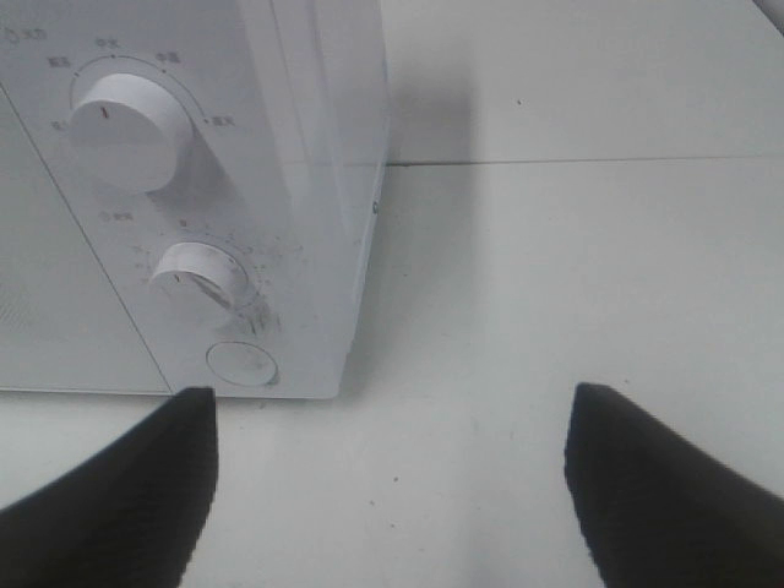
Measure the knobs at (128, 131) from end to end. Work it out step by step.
Actual size ≈ 3.9 cm
Opposite edges: (107, 181), (150, 81)
Size in pixels = sqrt((150 - 107)^2 + (181 - 81)^2) = 109 px
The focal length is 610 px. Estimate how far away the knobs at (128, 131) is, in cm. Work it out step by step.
Depth = focal length * actual size / size in pixels = 610 * 3.9 / 109 = 21.8 cm
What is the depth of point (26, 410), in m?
0.360
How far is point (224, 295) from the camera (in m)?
0.253
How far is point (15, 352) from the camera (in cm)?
32.7
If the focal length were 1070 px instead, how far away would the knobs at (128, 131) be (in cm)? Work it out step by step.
Depth = focal length * actual size / size in pixels = 1070 * 3.9 / 109 = 38.3 cm
